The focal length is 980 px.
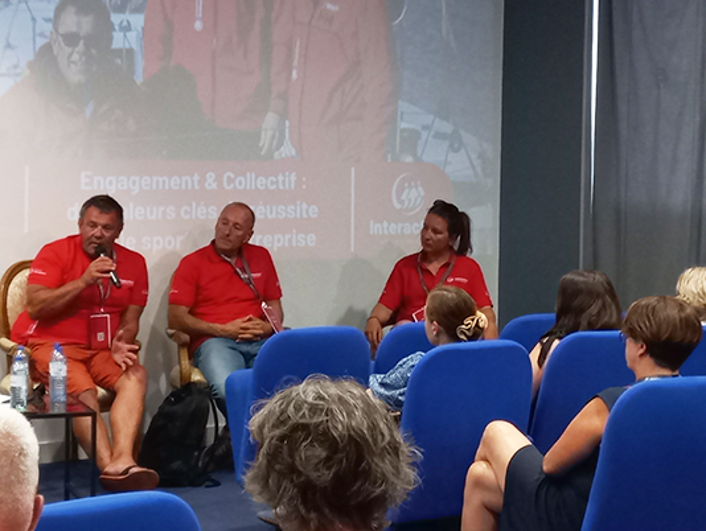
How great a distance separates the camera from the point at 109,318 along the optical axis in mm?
4913

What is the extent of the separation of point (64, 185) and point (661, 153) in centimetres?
337

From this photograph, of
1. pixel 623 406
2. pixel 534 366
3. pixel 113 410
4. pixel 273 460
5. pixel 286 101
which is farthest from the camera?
pixel 286 101

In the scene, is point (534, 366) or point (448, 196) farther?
point (448, 196)

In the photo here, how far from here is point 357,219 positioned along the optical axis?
6076mm

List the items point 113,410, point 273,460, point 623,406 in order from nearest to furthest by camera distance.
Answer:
point 273,460, point 623,406, point 113,410

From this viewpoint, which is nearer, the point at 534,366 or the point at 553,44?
the point at 534,366

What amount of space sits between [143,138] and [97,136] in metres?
0.25

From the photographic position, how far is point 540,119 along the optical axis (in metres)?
6.24

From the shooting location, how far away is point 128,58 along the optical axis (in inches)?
211

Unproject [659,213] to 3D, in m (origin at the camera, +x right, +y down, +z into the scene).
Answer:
(1.79, -0.31, 5.72)

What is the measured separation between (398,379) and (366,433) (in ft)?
6.01

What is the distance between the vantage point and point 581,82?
5923 millimetres

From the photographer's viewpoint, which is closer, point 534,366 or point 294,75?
point 534,366

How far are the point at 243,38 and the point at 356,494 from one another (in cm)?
451

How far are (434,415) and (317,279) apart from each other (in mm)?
2934

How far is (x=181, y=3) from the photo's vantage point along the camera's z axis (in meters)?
5.47

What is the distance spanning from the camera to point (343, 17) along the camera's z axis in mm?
5953

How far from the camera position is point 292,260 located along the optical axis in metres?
5.89

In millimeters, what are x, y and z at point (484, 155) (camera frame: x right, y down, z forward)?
(878, -737, 6517)

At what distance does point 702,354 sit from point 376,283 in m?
2.86

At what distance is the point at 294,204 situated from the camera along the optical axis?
5.86m

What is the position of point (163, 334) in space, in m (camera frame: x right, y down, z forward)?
(-1.07, 0.39, 5.53)
